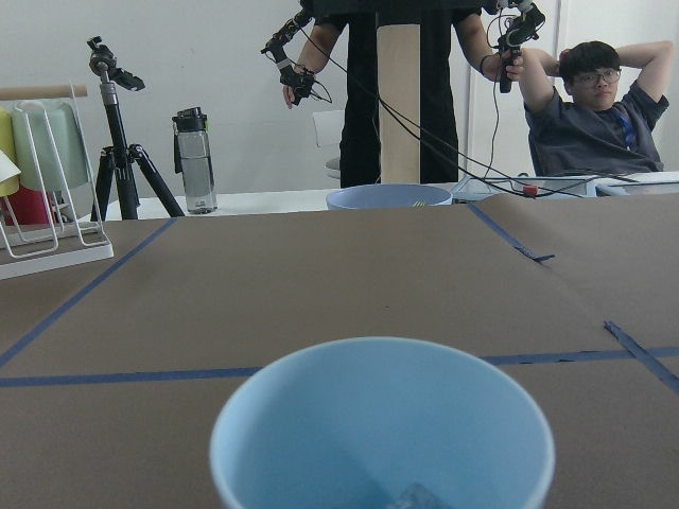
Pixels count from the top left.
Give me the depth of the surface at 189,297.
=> Maybe 16.4 inches.
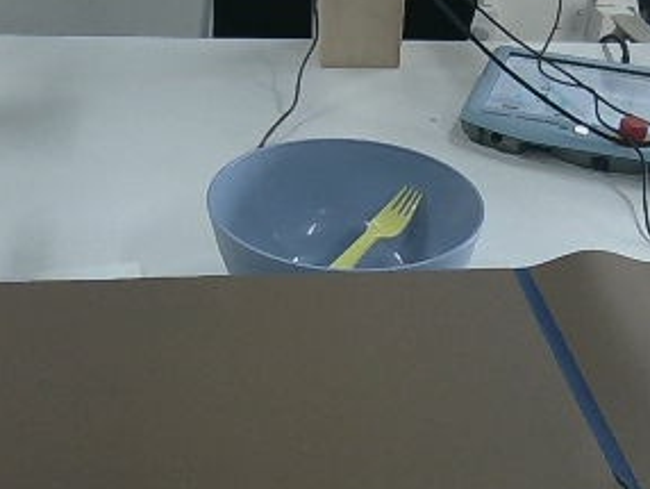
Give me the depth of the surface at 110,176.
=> Maybe 38.4 inches.
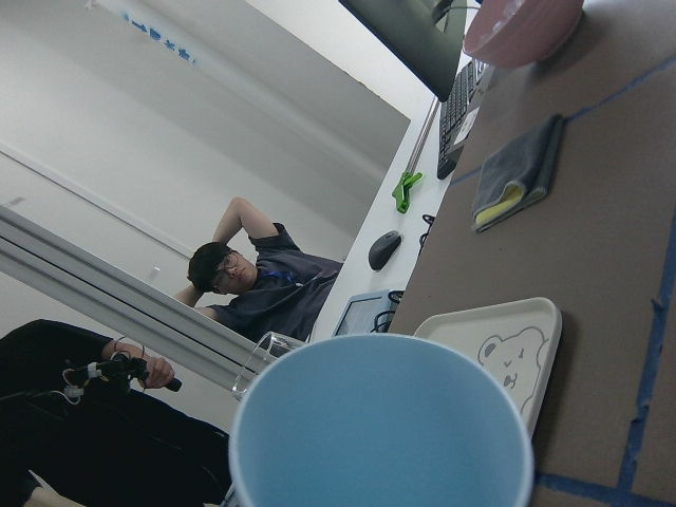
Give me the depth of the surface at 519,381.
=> Maybe 16.7 inches.
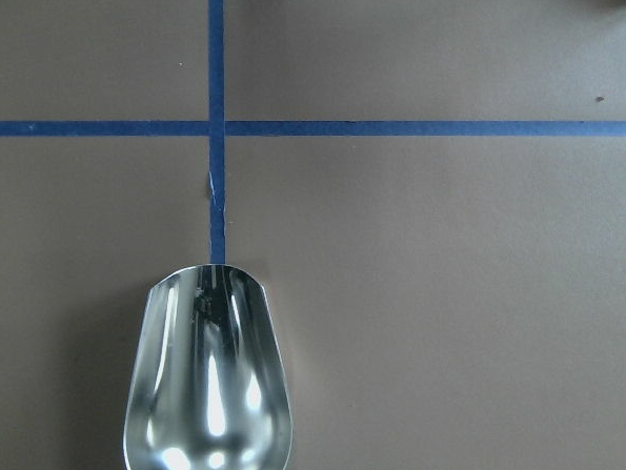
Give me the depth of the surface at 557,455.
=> Maybe 13.1 inches.
